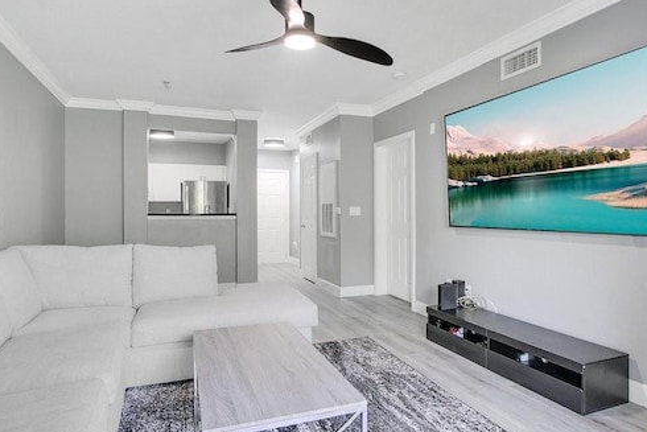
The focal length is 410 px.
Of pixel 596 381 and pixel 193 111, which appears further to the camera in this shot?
pixel 193 111

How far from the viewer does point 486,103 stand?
3558 mm

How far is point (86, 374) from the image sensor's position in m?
1.93

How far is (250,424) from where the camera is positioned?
1485 millimetres

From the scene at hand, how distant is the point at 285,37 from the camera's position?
2424 millimetres

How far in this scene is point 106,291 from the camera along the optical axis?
127 inches

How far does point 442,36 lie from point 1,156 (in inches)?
144

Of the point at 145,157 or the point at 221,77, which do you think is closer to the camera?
the point at 221,77

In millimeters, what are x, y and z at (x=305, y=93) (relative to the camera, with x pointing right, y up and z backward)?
(-209, 1503, -5079)

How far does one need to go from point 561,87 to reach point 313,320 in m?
2.48

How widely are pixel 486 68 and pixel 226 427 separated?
3514 millimetres

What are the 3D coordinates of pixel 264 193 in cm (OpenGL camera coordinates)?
(-133, 51, -954)

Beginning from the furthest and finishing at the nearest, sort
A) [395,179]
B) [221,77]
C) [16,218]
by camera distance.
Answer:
[395,179]
[221,77]
[16,218]

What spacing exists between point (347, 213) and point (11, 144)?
3648 mm

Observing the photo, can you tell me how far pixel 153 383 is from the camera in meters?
2.87

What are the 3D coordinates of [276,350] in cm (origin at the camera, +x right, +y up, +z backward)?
(-25, -73, -225)

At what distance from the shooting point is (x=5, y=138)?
3.47 m

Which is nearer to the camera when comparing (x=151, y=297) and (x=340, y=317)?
(x=151, y=297)

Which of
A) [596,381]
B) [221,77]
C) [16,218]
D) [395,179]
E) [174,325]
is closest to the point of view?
[596,381]

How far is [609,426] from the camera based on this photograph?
221 cm

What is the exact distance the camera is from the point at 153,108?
5718mm

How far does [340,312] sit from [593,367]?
2.84 m

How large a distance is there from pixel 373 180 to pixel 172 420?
4.03 m
